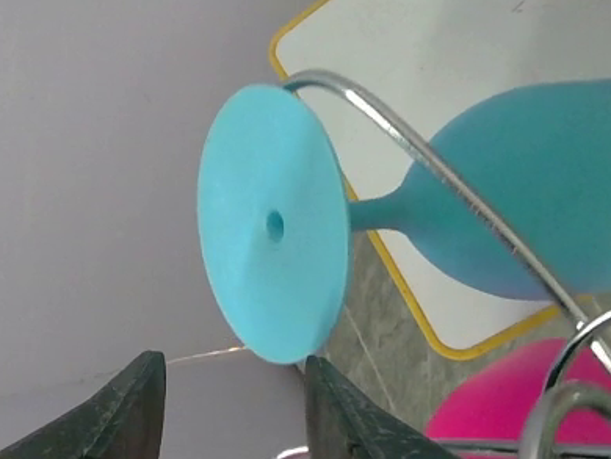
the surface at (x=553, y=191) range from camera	8.1 inches
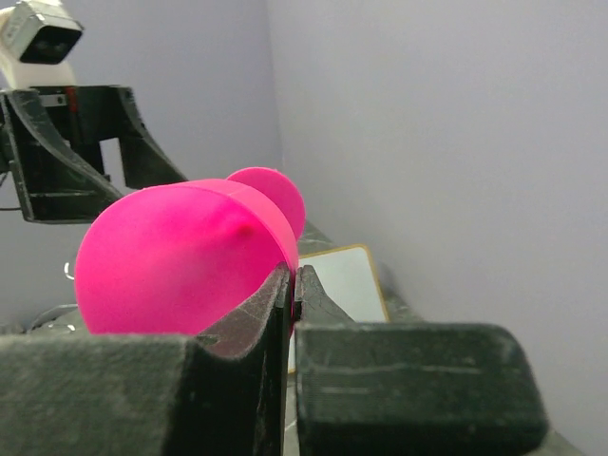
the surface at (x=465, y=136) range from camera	21.5 inches
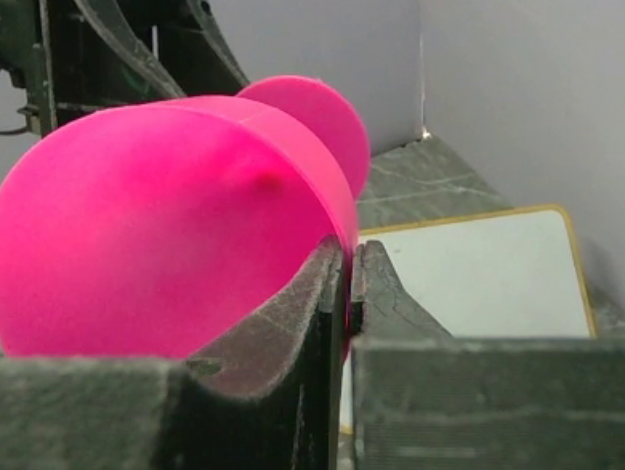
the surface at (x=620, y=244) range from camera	28.1 inches
